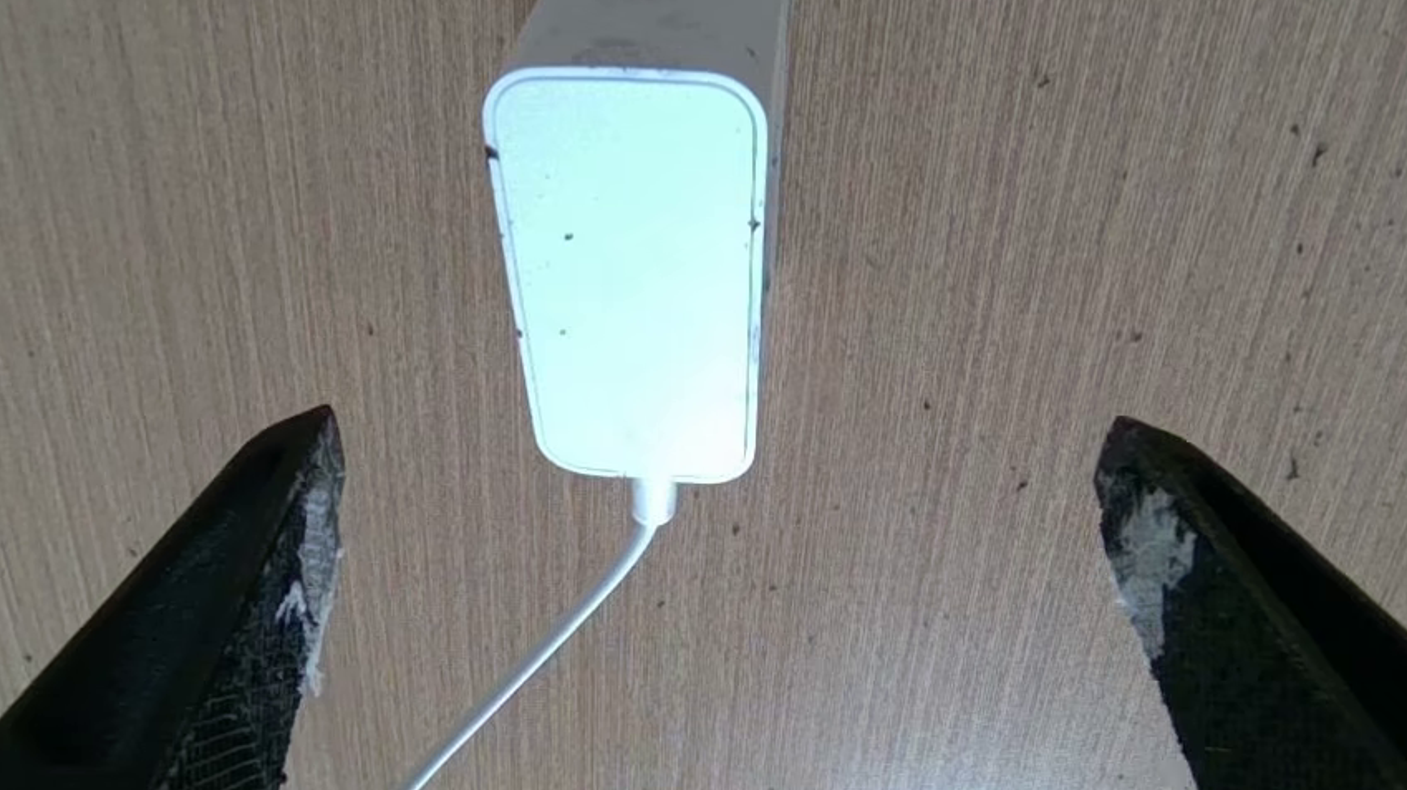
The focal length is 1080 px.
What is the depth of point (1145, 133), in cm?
15.3
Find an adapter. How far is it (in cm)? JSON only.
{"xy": [633, 111], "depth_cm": 10.7}
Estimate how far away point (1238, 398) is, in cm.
16.9
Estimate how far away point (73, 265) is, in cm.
19.0
